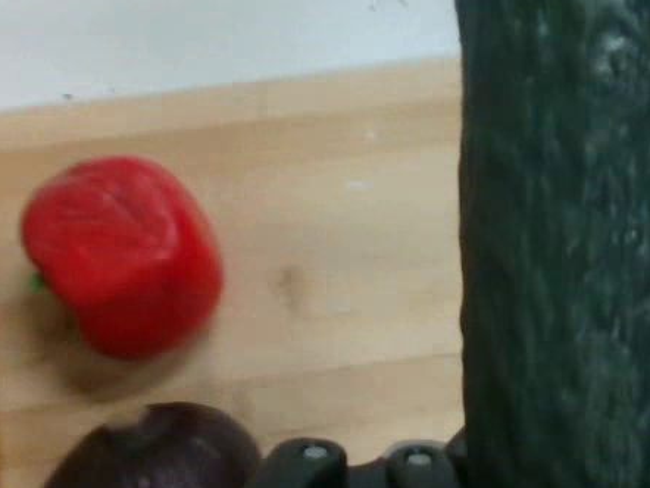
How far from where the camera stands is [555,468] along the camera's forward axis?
118mm

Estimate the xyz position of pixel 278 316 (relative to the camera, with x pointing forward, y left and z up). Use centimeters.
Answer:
(38.4, 2.0, -3.1)

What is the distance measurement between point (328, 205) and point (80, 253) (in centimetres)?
11.3

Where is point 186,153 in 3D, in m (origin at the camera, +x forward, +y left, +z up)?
(0.409, 0.063, 0.041)

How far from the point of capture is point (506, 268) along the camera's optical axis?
120mm

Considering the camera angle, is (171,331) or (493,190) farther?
(171,331)

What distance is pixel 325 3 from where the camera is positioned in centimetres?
43.2

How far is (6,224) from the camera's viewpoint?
15.91 inches

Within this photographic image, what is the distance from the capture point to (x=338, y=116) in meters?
0.41

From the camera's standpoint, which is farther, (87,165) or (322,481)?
(87,165)

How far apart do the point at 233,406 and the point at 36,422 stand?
8.1 cm

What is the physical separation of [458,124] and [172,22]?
0.14 m

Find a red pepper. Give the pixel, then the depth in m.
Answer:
(124, 256), 0.333 m

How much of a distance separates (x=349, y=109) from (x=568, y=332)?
30.4cm

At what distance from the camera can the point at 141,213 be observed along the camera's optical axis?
0.34 metres

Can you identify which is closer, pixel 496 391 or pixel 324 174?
pixel 496 391

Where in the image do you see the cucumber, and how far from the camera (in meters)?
[566,241], 0.117 meters

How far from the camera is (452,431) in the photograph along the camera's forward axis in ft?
1.20

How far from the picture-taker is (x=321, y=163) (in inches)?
15.90
